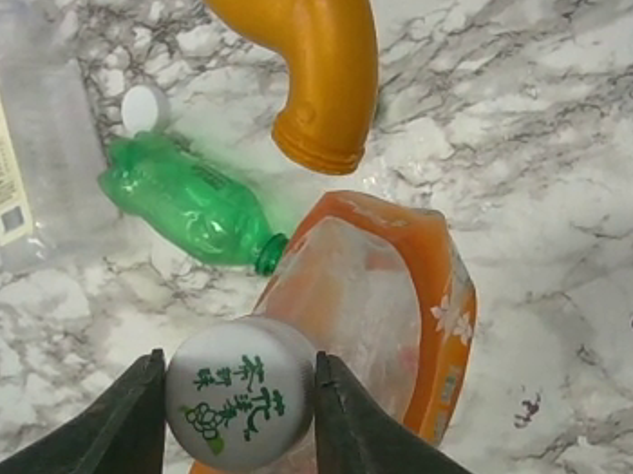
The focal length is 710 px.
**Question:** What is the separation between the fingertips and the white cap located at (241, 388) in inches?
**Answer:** 0.4 inches

